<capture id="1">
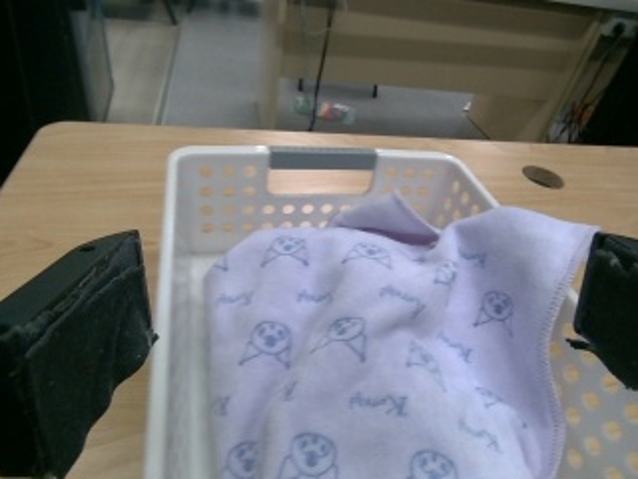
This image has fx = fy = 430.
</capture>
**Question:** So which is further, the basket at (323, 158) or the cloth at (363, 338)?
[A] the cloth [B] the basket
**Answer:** B

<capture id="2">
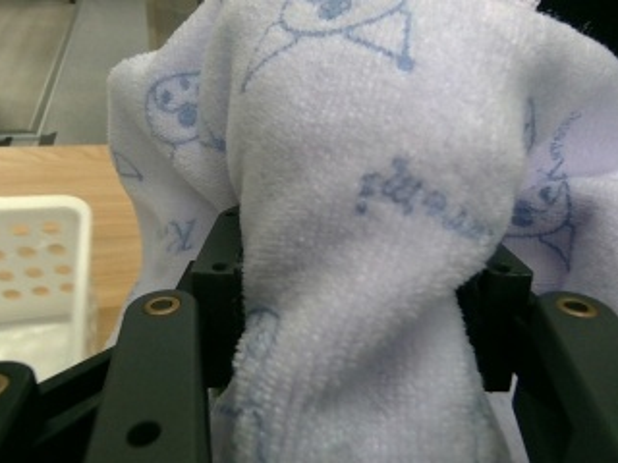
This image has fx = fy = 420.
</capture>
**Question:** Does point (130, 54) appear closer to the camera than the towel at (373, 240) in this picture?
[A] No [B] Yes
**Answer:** A

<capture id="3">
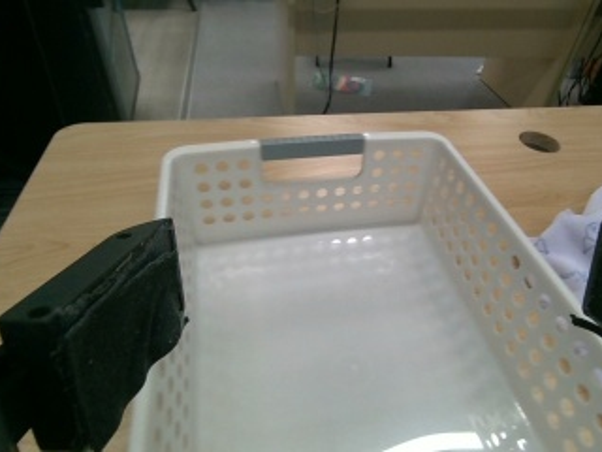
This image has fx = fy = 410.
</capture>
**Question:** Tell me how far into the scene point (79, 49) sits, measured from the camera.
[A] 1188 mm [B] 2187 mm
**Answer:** A

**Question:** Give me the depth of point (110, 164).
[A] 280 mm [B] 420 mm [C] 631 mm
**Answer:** B

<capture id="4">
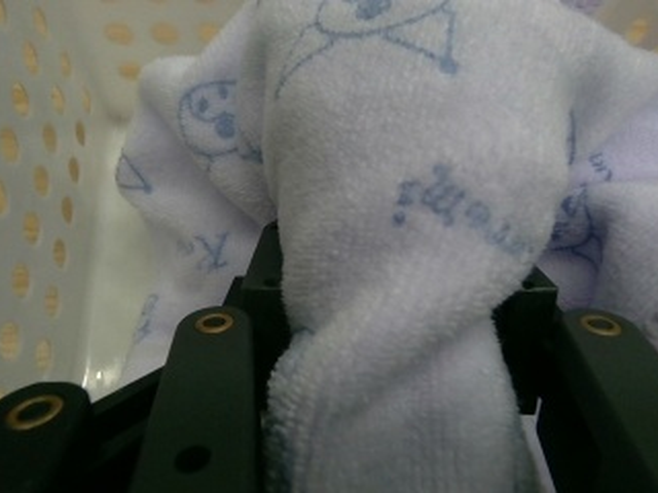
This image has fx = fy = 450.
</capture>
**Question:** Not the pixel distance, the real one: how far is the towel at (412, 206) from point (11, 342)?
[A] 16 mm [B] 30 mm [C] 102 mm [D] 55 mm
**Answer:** C

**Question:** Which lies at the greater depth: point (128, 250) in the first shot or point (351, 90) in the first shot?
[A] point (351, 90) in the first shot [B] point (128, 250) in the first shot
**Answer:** A

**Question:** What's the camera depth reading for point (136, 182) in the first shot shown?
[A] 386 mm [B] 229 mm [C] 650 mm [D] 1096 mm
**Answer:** A

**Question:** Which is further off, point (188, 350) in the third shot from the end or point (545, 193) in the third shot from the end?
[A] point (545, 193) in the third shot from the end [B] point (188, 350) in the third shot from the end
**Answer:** A

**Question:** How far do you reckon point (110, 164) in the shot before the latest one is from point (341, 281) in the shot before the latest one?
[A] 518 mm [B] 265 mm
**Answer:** B

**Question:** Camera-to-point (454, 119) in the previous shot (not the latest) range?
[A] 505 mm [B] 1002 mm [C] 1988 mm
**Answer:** A

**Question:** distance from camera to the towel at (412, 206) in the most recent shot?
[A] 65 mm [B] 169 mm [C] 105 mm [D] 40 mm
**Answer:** A

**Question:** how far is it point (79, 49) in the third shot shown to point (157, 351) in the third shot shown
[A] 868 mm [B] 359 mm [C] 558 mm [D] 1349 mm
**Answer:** D

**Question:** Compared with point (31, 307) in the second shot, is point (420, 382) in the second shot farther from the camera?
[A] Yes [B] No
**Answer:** B

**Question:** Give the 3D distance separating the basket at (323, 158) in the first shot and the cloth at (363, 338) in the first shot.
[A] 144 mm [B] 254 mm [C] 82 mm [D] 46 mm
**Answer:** A

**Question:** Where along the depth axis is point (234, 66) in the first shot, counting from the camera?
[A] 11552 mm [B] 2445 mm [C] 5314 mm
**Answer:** B

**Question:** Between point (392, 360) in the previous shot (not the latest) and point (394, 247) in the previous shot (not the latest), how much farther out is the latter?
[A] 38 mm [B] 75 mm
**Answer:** B

